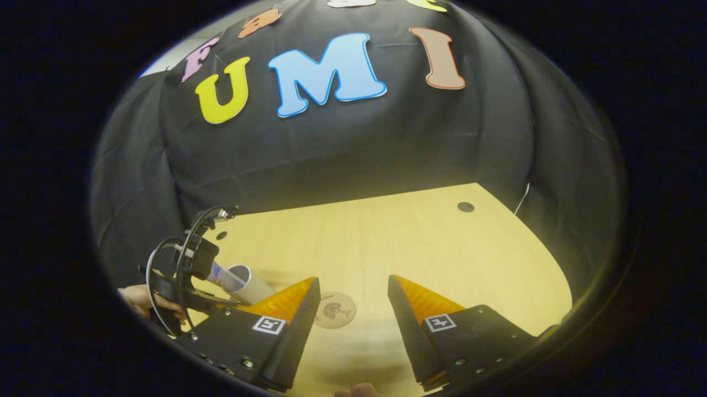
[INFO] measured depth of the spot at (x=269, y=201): 27.1 in
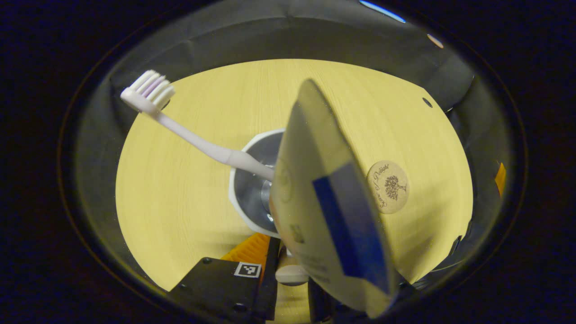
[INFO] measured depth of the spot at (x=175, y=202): 7.0 in
